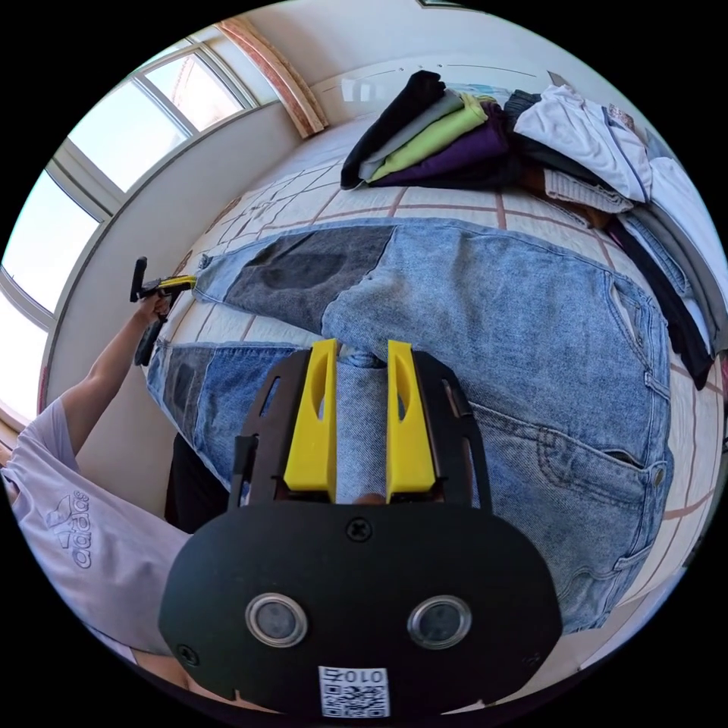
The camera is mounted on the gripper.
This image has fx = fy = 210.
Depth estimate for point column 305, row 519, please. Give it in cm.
4.6 centimetres
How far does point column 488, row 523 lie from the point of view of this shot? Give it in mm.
44 millimetres
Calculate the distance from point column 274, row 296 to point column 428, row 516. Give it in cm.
24.9 centimetres
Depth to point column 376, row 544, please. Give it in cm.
4.2 centimetres
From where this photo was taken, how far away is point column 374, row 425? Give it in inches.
6.5 inches
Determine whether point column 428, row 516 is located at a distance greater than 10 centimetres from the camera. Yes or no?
no
